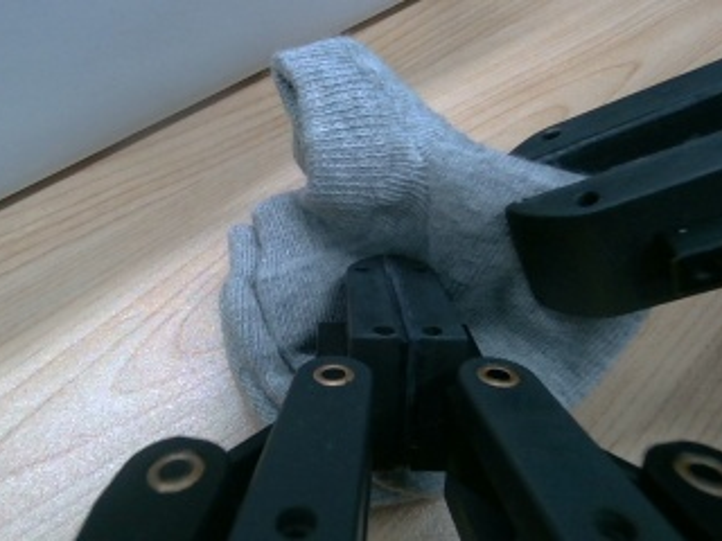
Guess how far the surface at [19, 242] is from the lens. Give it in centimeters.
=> 13 cm.
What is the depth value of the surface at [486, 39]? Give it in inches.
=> Somewhere near 8 in.
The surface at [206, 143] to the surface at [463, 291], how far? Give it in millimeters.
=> About 102 mm, straight-line.
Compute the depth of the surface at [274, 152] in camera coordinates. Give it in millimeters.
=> Depth: 154 mm.
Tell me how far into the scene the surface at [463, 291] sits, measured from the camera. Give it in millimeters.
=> Maybe 92 mm.
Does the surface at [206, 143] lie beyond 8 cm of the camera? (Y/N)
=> Y
